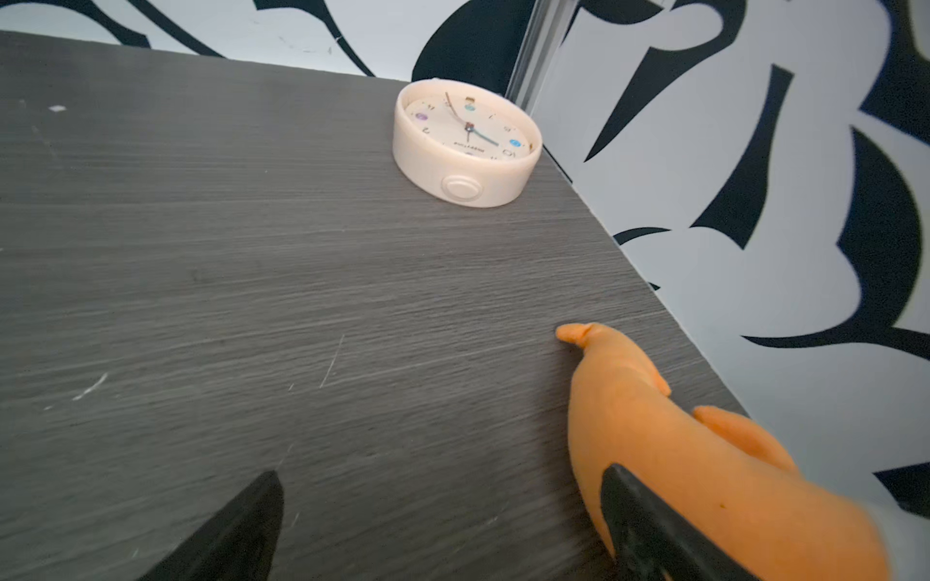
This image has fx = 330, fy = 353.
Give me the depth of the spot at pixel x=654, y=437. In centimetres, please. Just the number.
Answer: 11.2
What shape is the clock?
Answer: The clock is round, like a short, thick disc.
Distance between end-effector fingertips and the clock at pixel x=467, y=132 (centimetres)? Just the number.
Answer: 24.3
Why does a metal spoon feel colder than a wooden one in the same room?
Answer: Metal conducts heat away from your hand faster than wood does, so it feels colder even at the same temperature.
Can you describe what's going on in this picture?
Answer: A pale pink clock lies face up near the far corner of a scratched, dark grey surface, with a soft-looking orange object closer to the camera on the right. White panels with bold black patterns stand behind and beside the surface. Two dark gripper fingers reach in from the bottom edge.
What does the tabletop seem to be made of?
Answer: It looks like wood or a wood-effect laminate with a dark grey grain.
